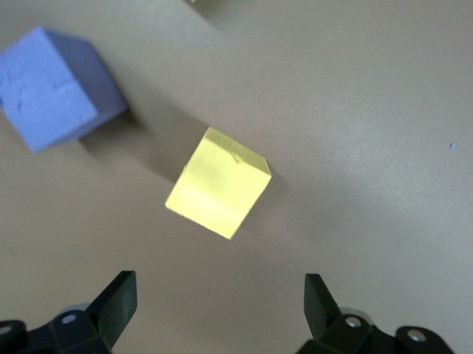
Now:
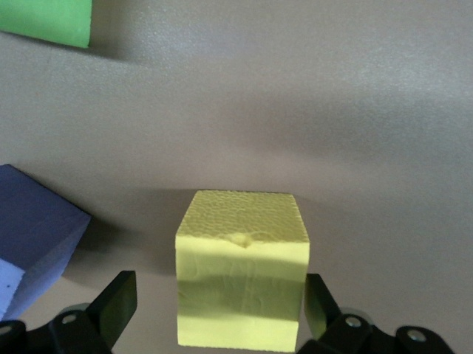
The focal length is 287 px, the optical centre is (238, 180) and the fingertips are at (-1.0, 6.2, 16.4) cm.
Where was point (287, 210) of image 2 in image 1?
[261, 161]
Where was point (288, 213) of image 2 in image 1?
[261, 162]
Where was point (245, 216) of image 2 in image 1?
[239, 151]
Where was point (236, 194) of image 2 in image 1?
[232, 140]
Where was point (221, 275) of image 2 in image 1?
[216, 172]
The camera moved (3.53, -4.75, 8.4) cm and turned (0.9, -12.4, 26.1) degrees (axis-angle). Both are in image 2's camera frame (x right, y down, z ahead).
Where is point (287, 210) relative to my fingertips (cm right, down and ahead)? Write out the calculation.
Match in image 1: (261, 161)
Lens distortion: small
Without the rotation = (261, 161) rotated by (-0.9, 12.4, -26.1) degrees = (313, 142)
Parallax in y = 142 − 210 = -68 px
Pixels from centre = 142 − 180 = -38 px
Depth = (focal length × move down − pixels from centre × move ahead) ÷ parallax = (287 × (-4.75) − (-38) × 8.4) ÷ (-68) = (-1363.25 − (-319.2)) ÷ (-68) = -1044.05 ÷ (-68) = 15.4 cm
Right of the camera = (x − centre x) × depth ÷ focal length = (287 − 238) × 15.4 ÷ 287 = 2.6 cm
Down from the camera = (y − centre y) × depth ÷ focal length = (210 − 180) × 15.4 ÷ 287 = 1.6 cm
From the fingertips = (right, down, depth) − fingertips = (2.6, 1.6, 15.4) − (-1.0, 6.2, 16.4) = (3.6, -4.6, -1.0) cm
Between the fingers? no
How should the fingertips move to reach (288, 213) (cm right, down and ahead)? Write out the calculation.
Match in image 1: (261, 162)
Lens distortion: small
Without the rotation = (261, 162) rotated by (-0.9, 12.4, -26.1) degrees = (313, 143)
Parallax in y = 143 − 213 = -70 px
Pixels from centre = 143 − 180 = -37 px
Depth = (focal length × move down − pixels from centre × move ahead) ÷ parallax = (287 × (-4.75) − (-37) × 8.4) ÷ (-70) = (-1363.25 − (-310.8)) ÷ (-70) = -1052.45 ÷ (-70) = 15.0 cm
Right of the camera = (x − centre x) × depth ÷ focal length = (288 − 238) × 15.0 ÷ 287 = 2.6 cm
Down from the camera = (y − centre y) × depth ÷ focal length = (213 − 180) × 15.0 ÷ 287 = 1.7 cm
From the fingertips = (right, down, depth) − fingertips = (2.6, 1.7, 15.0) − (-1.0, 6.2, 16.4) = (3.6, -4.5, -1.4) cm
Between the fingers? no
